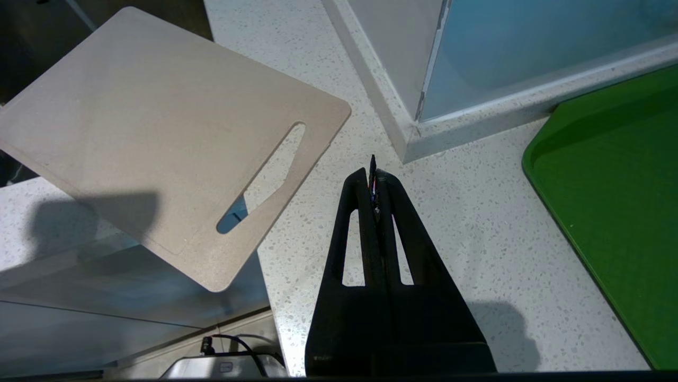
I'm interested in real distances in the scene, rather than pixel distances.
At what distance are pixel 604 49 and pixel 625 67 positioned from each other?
5.8 centimetres

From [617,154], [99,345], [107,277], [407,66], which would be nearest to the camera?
[407,66]

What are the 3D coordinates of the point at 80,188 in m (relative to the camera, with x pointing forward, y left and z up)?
(0.359, 0.276, 0.005)

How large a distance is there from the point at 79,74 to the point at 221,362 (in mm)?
723

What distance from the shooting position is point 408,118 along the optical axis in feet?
1.078

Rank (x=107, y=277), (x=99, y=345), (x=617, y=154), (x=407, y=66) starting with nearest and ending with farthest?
(x=407, y=66) < (x=617, y=154) < (x=107, y=277) < (x=99, y=345)

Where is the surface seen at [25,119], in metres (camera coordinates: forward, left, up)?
(0.400, 0.374, 0.087)

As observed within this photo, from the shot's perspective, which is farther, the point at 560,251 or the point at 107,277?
the point at 107,277

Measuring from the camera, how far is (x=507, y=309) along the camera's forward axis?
297mm

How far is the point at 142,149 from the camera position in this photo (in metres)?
0.375

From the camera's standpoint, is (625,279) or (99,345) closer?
(625,279)

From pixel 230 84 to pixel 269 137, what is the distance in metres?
0.094

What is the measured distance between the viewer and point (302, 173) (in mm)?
358

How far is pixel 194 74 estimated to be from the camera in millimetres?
416

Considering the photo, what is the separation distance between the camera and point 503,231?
326 mm

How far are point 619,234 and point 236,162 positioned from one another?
0.379m

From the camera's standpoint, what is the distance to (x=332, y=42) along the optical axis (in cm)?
43.9

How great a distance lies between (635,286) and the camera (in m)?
0.291

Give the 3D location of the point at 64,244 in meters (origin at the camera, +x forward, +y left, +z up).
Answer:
(0.343, 0.280, -0.052)

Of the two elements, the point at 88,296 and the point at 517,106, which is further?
the point at 88,296

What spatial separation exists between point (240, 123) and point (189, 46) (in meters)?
0.146

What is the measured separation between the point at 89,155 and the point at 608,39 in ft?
1.724

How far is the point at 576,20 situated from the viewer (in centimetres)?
24.8
